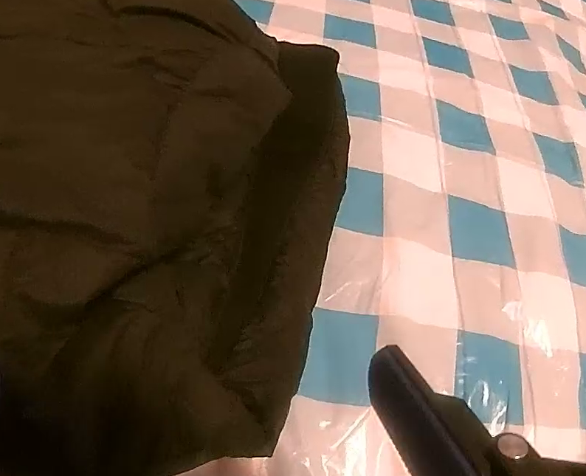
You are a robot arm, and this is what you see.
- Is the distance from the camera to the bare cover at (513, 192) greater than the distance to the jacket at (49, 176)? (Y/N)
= Y
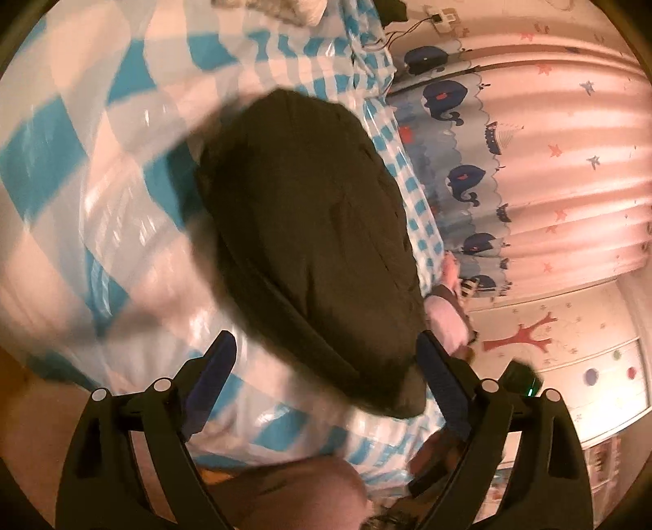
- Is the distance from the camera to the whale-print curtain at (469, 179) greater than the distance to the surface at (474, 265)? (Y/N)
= N
